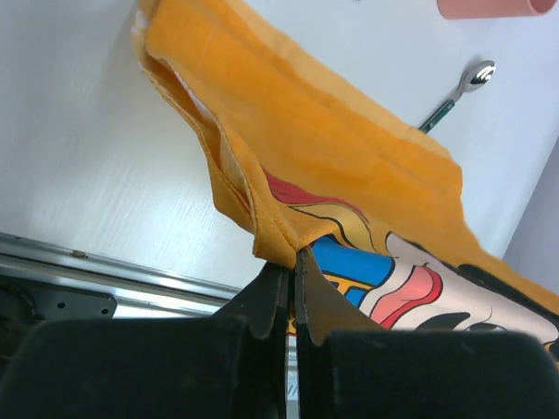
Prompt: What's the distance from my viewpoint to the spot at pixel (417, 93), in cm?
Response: Approximately 52.6 centimeters

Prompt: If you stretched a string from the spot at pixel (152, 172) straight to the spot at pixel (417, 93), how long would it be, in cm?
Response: Approximately 39.3 centimeters

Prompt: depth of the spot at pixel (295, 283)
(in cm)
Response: Approximately 10.0 centimeters

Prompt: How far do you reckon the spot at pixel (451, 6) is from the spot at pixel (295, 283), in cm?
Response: Approximately 54.9 centimeters

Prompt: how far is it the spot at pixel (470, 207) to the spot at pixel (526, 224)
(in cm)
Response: Approximately 26.3 centimeters

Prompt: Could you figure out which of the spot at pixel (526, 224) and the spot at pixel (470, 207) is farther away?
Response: The spot at pixel (526, 224)

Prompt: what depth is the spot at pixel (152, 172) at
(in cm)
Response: Approximately 36.9 centimeters

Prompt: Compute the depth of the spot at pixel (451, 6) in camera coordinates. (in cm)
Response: Approximately 49.1 centimeters

